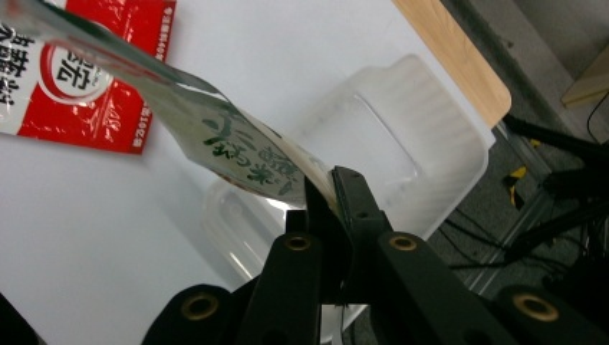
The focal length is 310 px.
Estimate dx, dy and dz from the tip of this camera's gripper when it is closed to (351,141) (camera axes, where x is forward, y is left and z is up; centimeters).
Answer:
(23.6, -4.4, 4.1)

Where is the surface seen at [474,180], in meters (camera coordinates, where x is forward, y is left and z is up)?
(0.276, -0.151, -0.007)

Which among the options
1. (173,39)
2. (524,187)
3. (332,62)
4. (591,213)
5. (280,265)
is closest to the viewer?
(280,265)

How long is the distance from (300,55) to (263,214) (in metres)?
0.181

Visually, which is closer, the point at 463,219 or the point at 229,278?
the point at 229,278

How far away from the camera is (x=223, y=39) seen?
32.7 cm

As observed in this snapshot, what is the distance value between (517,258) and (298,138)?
117.1cm

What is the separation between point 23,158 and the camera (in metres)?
0.264

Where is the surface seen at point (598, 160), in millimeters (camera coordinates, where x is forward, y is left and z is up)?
(988, -938, 38)

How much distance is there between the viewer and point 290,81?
34.0cm

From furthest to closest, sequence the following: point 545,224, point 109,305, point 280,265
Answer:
point 545,224, point 109,305, point 280,265

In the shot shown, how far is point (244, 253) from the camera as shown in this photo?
0.978 feet

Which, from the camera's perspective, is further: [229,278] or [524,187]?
[524,187]

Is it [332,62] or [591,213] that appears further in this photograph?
[591,213]

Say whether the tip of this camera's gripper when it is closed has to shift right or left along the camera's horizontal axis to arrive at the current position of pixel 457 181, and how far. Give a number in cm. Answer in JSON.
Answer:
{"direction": "right", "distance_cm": 13.8}

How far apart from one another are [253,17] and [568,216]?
4.011 ft

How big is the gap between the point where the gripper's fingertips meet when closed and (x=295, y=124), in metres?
0.230

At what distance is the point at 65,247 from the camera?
0.858 feet

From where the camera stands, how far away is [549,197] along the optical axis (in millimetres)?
1215

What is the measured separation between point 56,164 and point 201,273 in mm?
158

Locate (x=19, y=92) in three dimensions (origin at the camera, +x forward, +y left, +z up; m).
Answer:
(0.268, 0.246, 0.069)

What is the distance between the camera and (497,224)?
1.155 meters

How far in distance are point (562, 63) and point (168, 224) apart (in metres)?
1.684

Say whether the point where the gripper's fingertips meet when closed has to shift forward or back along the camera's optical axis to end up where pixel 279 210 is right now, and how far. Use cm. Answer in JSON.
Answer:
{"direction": "forward", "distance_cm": 19.7}

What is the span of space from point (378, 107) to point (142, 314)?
314 mm

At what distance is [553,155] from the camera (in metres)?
1.232

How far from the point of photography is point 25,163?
0.865 feet
